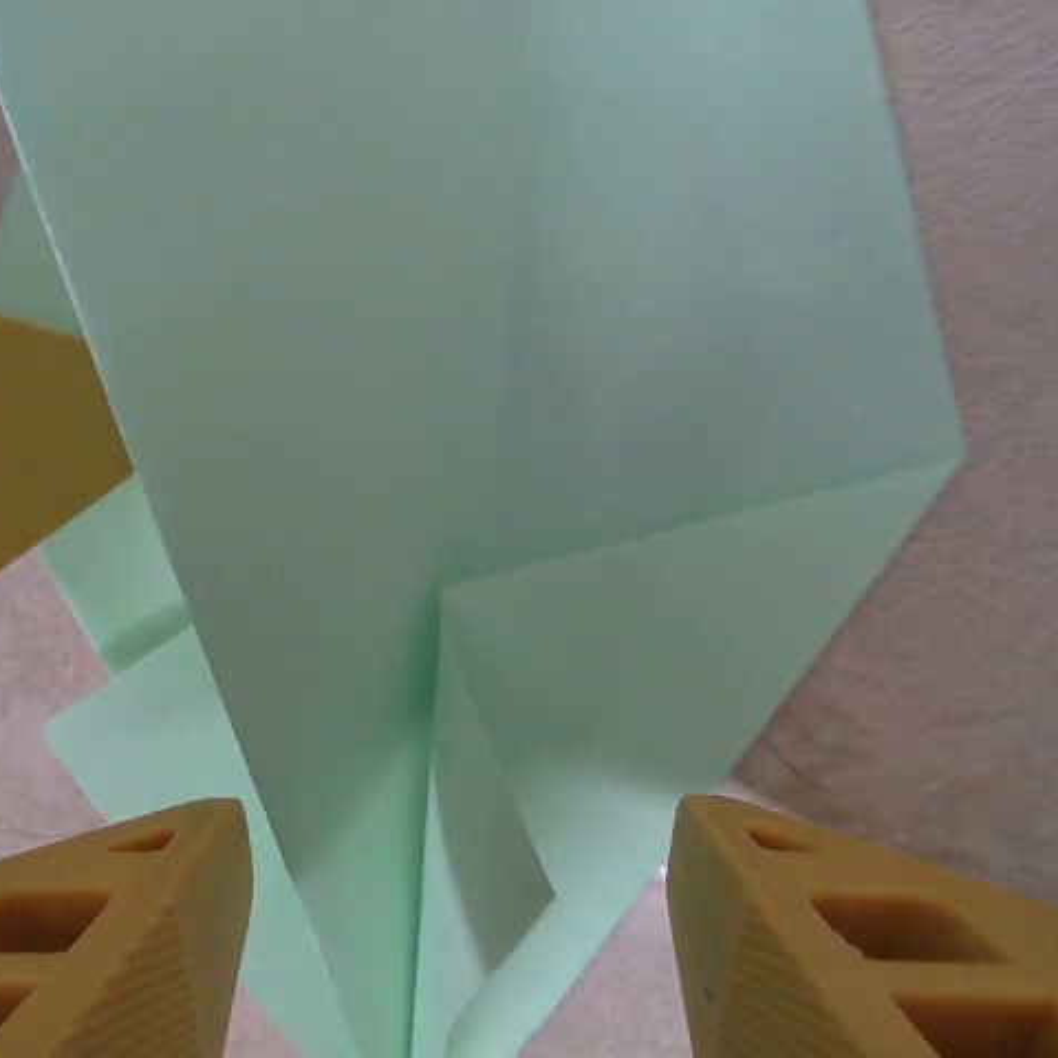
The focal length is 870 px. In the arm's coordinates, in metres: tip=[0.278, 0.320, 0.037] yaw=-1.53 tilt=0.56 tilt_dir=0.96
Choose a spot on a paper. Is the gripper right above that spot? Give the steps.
Paper: pixel (512, 320)
Going straight down, the gripper lands at: (532, 768)
Offset right in the image ~ -0.003 m
Offset up in the image ~ 0.056 m
Image right, in the arm's axes = (cos(yaw), sin(yaw)) = (cos(-1.53), sin(-1.53)) = (0.041, -0.999)
Image up, in the arm's axes = (-sin(yaw), cos(yaw)) = (0.999, 0.041)
Move = offset right * image right + offset up * image up = -0.003 * (0.041, -0.999) + 0.056 * (0.999, 0.041) = (0.056, 0.005) m
New position = tip + move = (0.278, 0.320) + (0.056, 0.005) = (0.334, 0.325) m
Distance to move = sqrt(0.056**2 + 0.005**2) = 0.056 m
Lined up (within 0.02 m)? 0.056 >= 0.02, so no
